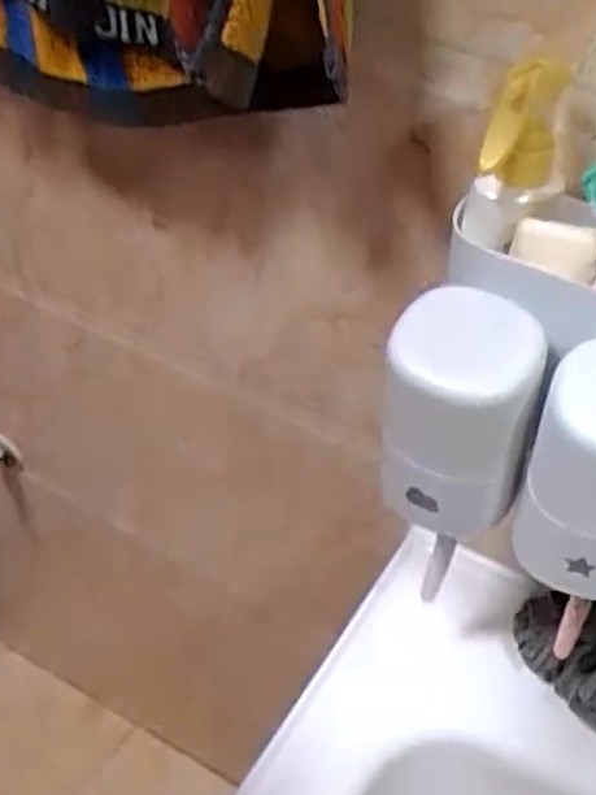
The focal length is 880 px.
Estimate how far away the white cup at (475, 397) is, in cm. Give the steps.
Opposite edges: (483, 290), (424, 527)
Real size ≈ 11.8 cm
Apparent size = √((483 − 424)² + (527 − 290)²) = 244 px
Distance from the camera = focal length × real size / apparent size = 880 × 11.8 / 244 = 42.6 cm
